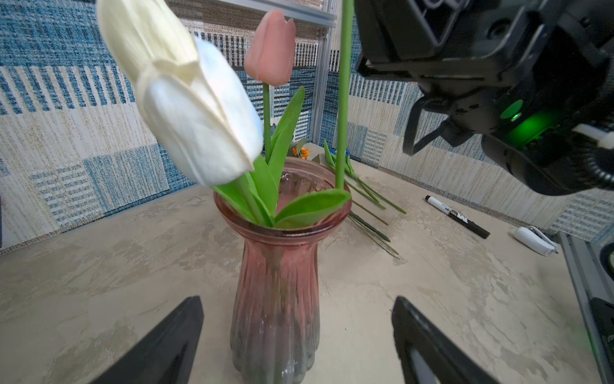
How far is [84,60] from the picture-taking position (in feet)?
1.127

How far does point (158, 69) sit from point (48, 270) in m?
0.440

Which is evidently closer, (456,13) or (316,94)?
(456,13)

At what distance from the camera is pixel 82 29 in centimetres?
33.1

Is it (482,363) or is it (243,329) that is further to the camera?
(482,363)

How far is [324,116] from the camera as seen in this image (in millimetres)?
848

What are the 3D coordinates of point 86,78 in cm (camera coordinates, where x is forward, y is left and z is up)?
(35.2, 34.6, 16.6)

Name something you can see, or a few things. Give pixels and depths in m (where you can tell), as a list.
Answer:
- marker [456,216]: 0.503 m
- pink tulip [270,49]: 0.147 m
- pink ribbed glass vase [275,282]

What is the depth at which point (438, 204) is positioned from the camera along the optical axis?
0.539m

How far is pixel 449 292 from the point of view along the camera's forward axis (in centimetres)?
34.9

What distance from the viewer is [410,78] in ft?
0.482

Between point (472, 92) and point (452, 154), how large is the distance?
0.555 m

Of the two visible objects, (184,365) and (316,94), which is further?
(316,94)

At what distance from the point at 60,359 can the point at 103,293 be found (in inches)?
2.89

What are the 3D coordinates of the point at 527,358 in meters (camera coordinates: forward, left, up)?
(0.277, -0.298, -0.208)

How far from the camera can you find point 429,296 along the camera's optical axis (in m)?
0.340

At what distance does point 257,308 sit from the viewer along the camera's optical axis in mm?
178

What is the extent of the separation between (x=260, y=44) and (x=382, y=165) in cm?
68.7
